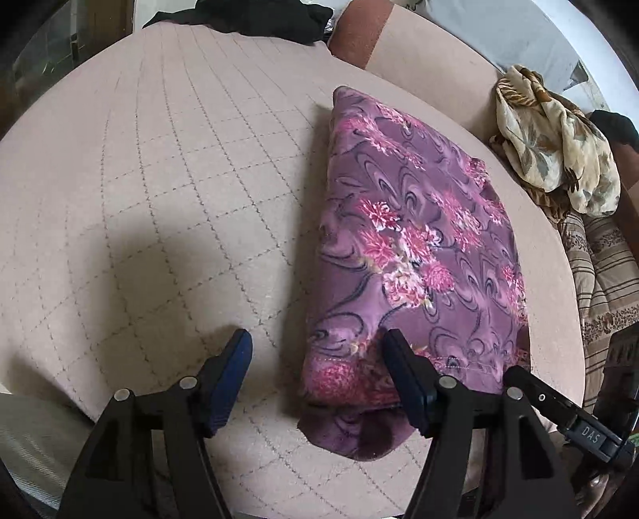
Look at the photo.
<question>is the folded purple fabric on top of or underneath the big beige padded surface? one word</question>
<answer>on</answer>
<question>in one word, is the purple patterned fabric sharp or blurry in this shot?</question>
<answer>sharp</answer>
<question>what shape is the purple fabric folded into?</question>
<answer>it's folded into a roughly rectangular bundle.</answer>
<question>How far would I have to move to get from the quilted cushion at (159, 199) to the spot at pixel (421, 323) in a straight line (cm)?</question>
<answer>18.1</answer>
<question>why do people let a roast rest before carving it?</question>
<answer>resting helps the meat hold onto its juices when it's cut.</answer>
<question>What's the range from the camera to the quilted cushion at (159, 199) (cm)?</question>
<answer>13.7</answer>
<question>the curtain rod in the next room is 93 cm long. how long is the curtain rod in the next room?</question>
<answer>93 cm</answer>
